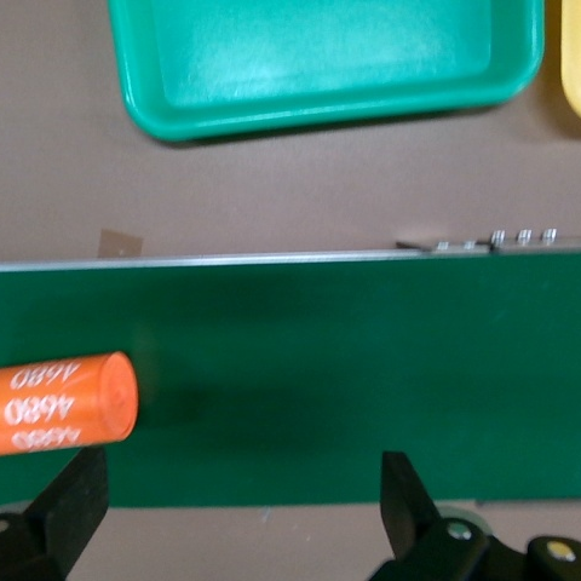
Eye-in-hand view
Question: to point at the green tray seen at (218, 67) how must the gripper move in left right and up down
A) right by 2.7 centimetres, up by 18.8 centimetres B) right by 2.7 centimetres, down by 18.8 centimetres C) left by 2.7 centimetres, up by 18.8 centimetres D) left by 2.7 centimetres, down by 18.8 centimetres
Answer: C

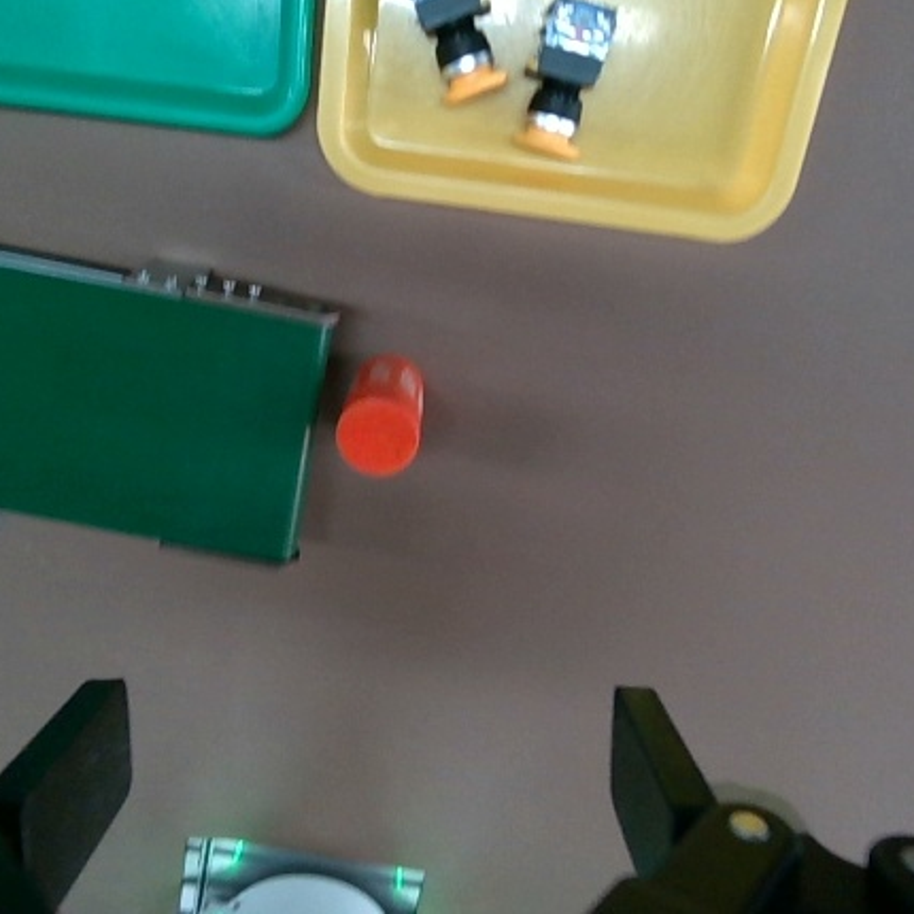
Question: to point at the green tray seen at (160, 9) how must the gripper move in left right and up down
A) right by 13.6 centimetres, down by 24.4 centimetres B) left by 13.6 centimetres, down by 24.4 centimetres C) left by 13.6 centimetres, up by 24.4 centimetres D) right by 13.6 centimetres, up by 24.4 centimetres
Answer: C

